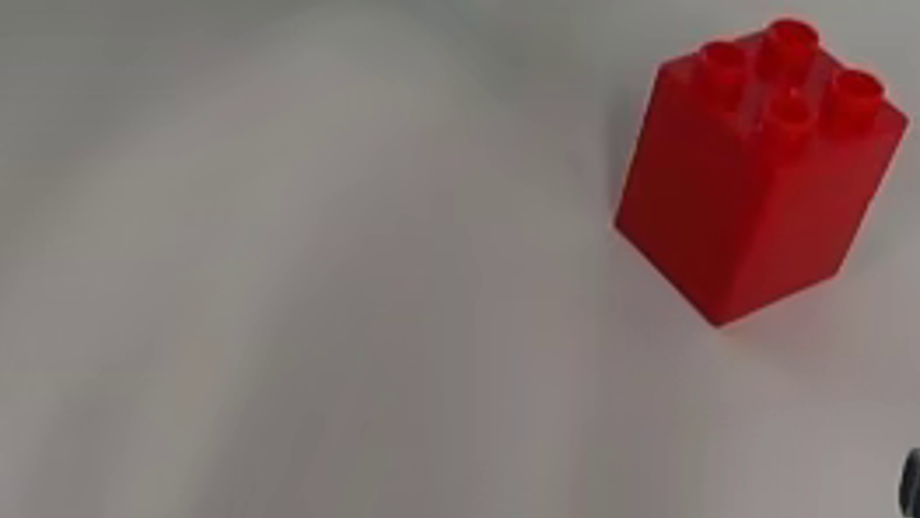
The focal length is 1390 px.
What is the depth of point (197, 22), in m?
0.293
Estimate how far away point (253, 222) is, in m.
0.255
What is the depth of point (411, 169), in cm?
26.8
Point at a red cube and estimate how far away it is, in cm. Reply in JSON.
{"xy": [767, 145], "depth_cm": 22.3}
